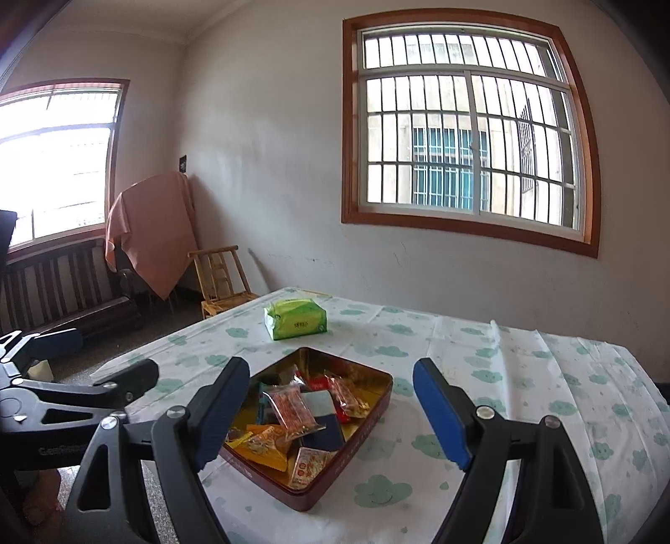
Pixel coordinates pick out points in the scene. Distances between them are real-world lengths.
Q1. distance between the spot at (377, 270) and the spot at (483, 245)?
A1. 0.62 m.

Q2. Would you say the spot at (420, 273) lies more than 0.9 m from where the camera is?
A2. Yes.

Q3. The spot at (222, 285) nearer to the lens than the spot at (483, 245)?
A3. No.

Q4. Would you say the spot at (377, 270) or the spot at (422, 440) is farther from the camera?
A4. The spot at (377, 270).

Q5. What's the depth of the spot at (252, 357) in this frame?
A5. 0.49 m.

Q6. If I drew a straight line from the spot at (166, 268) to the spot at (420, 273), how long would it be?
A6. 2.04 m.

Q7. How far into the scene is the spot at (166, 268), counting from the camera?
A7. 1.96 m.

